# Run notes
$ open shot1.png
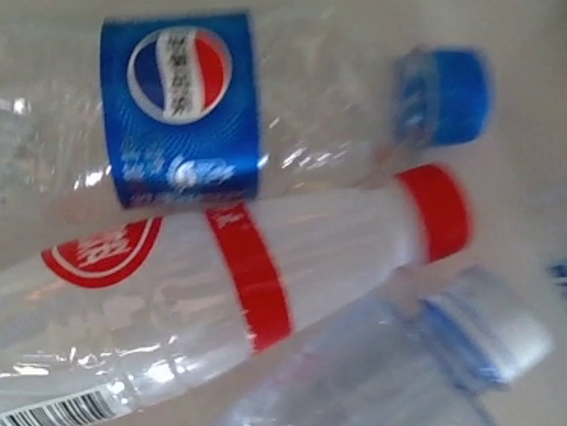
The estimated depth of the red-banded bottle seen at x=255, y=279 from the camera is 16.2 cm.
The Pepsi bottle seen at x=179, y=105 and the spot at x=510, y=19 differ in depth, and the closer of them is the Pepsi bottle seen at x=179, y=105.
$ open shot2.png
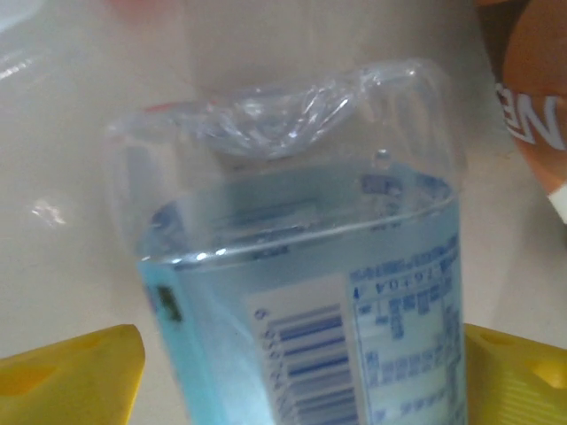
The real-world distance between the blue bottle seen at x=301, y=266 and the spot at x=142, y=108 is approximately 6.6 cm.
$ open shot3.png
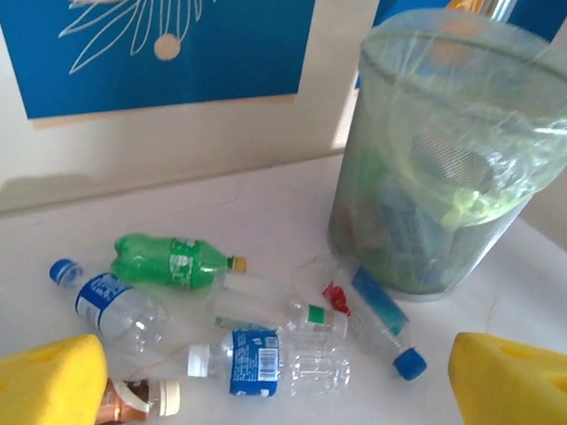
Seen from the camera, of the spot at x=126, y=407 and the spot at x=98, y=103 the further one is the spot at x=98, y=103.
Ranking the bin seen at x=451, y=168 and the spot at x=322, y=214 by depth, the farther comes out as the spot at x=322, y=214.
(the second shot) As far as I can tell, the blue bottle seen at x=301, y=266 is 5.5 cm from the camera.
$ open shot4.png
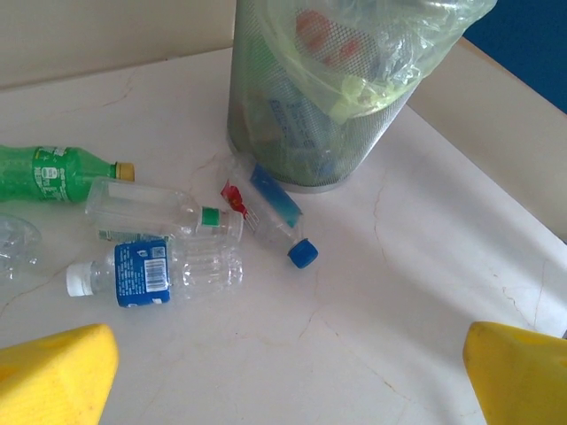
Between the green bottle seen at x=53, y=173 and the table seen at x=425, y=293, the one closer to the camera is the green bottle.
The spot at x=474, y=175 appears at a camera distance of 62.3 cm.
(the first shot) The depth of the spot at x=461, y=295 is 17.1 cm.
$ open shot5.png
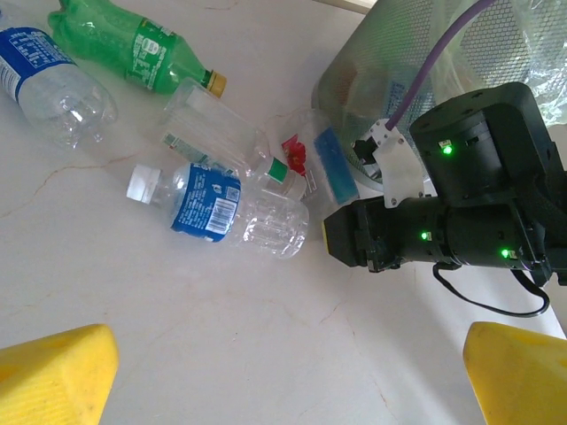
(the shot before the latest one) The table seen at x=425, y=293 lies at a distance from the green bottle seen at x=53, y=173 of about 45.7 cm.
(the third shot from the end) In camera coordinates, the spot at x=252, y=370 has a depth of 37.4 cm.
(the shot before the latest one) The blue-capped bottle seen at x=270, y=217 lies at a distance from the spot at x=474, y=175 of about 42.1 cm.
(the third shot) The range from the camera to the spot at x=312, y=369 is 39.2 cm.
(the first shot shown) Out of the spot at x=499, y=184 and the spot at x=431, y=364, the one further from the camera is the spot at x=499, y=184.
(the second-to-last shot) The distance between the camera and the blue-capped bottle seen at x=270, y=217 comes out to 41.4 cm.
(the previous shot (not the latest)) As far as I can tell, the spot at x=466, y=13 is 28.3 cm from the camera.
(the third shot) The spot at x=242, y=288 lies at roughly 44.4 cm from the camera.
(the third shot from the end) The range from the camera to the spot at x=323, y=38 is 64.2 cm.
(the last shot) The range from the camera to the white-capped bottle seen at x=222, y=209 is 29.5 cm.
